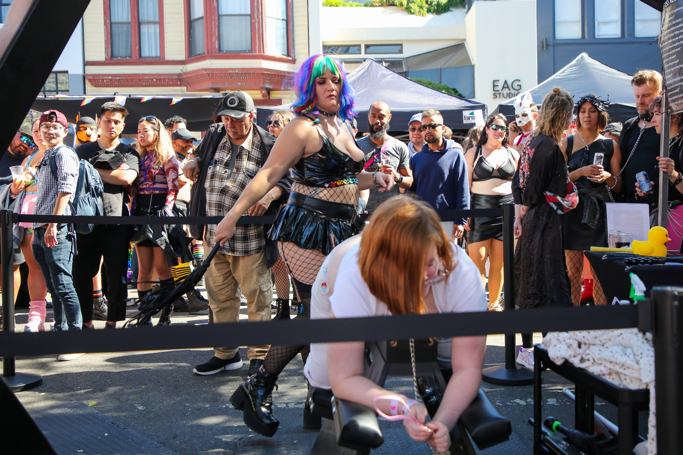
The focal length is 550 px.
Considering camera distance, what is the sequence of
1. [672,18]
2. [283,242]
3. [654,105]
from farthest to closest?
1. [654,105]
2. [672,18]
3. [283,242]

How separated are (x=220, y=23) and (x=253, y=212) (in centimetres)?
1488

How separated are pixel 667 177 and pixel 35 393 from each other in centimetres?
458

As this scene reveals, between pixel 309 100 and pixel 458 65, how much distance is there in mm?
18711

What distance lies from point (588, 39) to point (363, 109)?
12.7 metres

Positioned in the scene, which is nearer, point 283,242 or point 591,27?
point 283,242

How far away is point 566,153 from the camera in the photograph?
183 inches

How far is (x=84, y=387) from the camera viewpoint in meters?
3.70

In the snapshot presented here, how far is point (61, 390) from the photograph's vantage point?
3.66 metres

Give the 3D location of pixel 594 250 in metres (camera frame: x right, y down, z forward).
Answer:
(1.59, 0.14, 3.45)

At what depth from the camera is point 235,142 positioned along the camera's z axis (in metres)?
3.98

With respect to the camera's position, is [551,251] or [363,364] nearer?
[363,364]

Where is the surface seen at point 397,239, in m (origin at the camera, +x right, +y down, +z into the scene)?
(0.19, 0.04, 1.85)

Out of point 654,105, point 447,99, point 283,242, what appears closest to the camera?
point 283,242

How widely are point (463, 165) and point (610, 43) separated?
54.8 ft

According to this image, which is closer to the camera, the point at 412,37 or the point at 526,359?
the point at 526,359

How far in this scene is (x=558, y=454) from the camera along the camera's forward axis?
2250 mm

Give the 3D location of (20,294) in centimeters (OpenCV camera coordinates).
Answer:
(-386, 81, 662)

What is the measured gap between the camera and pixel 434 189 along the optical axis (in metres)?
5.45

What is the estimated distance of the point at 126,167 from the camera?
515cm

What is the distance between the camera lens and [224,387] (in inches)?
143

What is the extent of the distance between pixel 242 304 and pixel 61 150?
3.19 m

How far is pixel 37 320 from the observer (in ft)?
15.7
